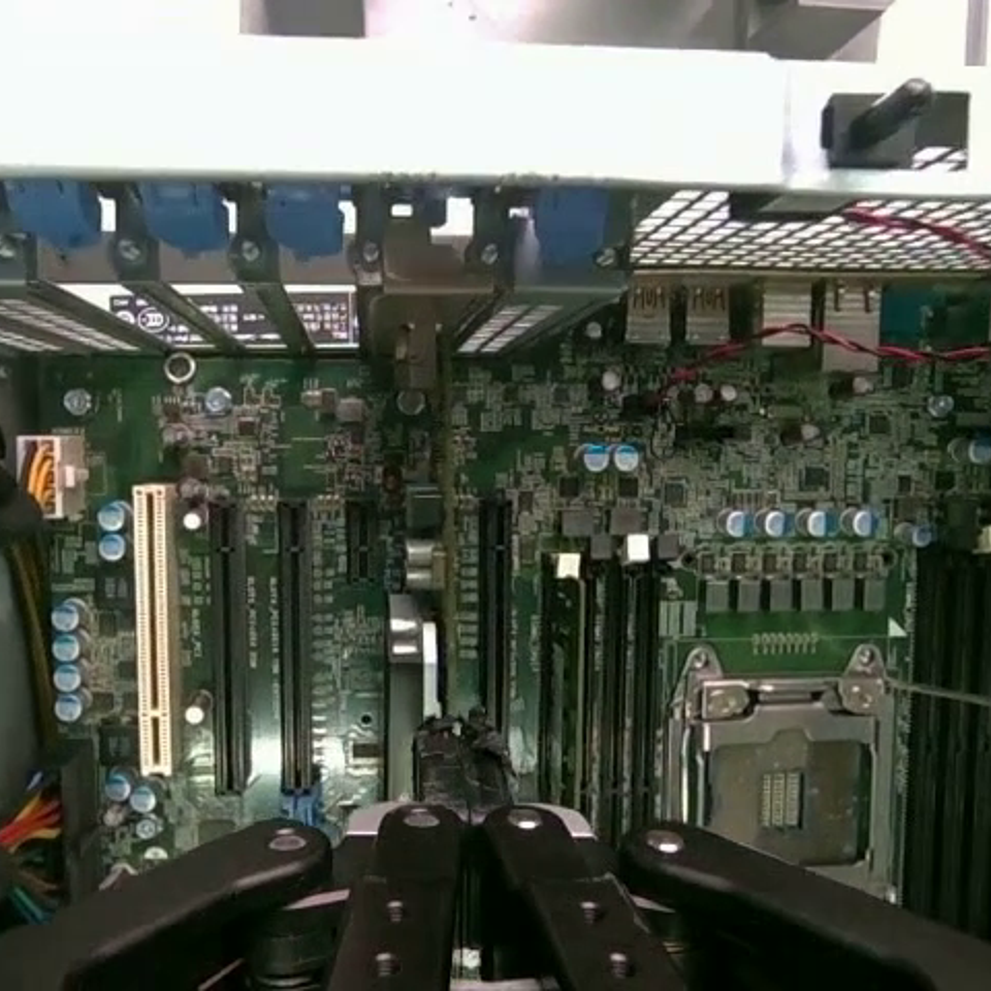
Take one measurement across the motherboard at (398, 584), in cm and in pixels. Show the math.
Real size ≈ 27.7 cm
Edges: (51, 571), (920, 604)
Size in pixels = √((920 - 51)² + (604 - 571)²) = 870 px
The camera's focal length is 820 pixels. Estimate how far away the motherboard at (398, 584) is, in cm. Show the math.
Distance from the camera = focal length · real size / size in pixels = 820 · 27.7 / 870 = 26.1 cm
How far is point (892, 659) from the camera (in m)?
0.265
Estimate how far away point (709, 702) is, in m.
0.258
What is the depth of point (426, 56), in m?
0.097
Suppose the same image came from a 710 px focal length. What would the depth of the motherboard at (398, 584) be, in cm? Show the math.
Distance from the camera = focal length · real size / size in pixels = 710 · 27.7 / 870 = 22.6 cm
